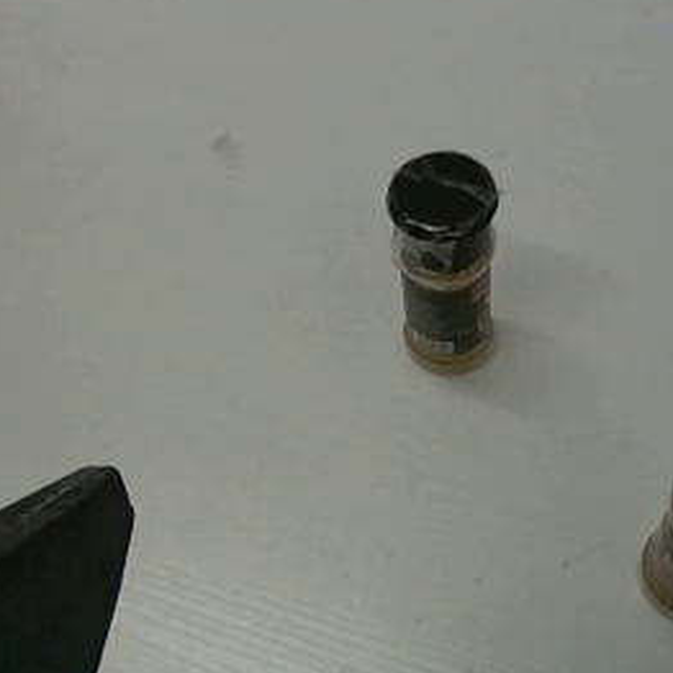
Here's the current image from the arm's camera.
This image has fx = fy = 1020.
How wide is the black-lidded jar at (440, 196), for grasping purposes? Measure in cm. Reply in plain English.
The black-lidded jar at (440, 196) measures 3.7 cm across.
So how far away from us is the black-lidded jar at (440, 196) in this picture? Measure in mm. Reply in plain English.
The depth of the black-lidded jar at (440, 196) is 364 mm.
